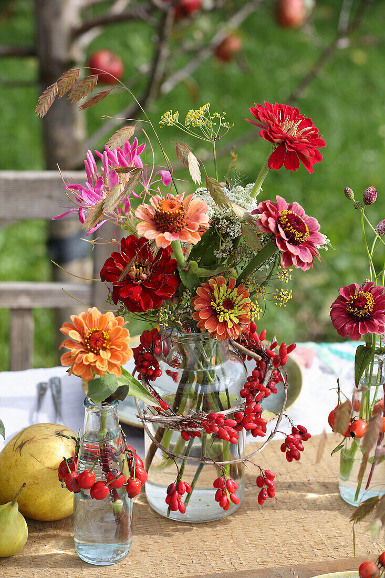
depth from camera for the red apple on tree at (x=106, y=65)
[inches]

80.9in

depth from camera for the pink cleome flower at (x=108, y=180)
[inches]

32.9in

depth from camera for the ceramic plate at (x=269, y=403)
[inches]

42.9in

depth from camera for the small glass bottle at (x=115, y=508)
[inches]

33.8in

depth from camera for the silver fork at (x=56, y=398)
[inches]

43.7in

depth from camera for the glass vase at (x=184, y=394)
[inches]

35.3in

